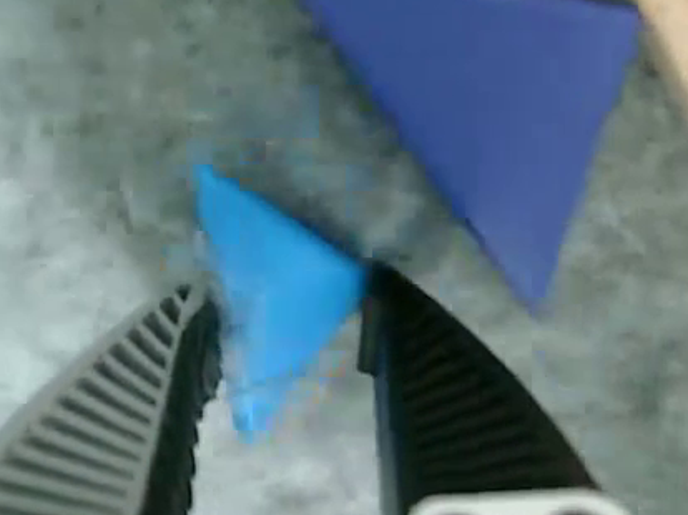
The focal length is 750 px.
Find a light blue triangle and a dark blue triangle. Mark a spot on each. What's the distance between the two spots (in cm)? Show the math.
Light blue triangle: pixel (271, 281), depth ≈ 11.3 cm
Dark blue triangle: pixel (486, 98), depth ≈ 10.1 cm
Difference in the image plane ≈ 3.9 cm
Depth difference = 11.3 − 10.1 = 1.2 cm
Total distance = √(difference in the image plane² + depth difference²) = √(3.9² + 1.2²) = 4.1 cm
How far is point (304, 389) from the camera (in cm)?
12.9
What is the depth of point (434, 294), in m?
0.123
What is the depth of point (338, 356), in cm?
12.6
